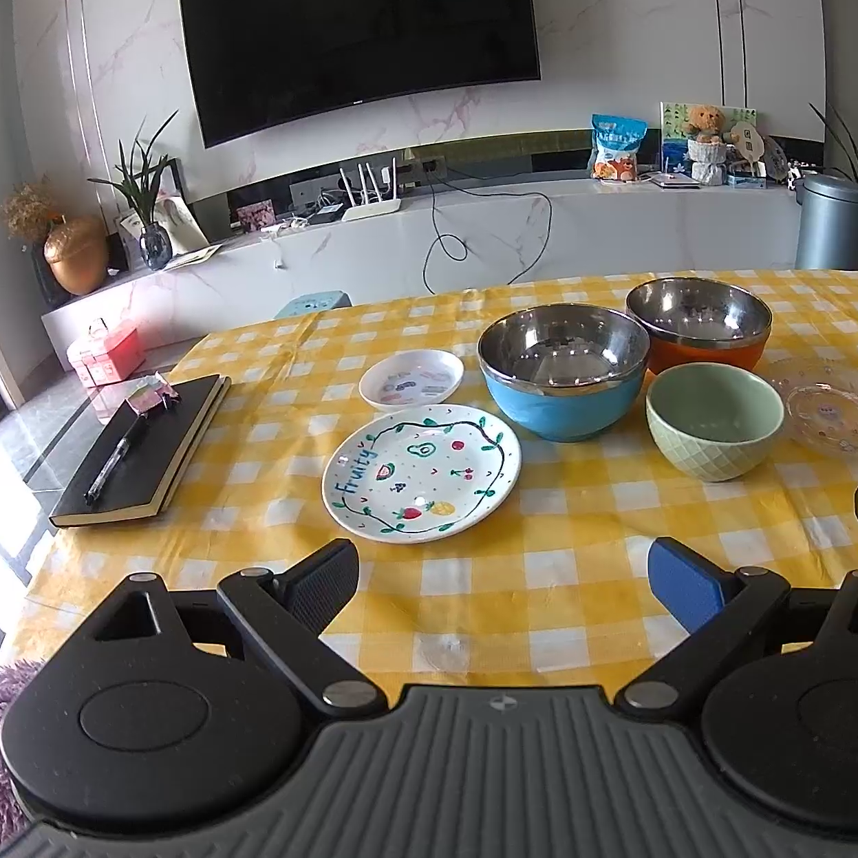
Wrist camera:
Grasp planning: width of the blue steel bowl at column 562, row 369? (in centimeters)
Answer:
10.9 centimetres, roughly.
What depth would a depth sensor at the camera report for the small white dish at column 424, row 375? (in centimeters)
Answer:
Its depth is about 48.0 centimetres.
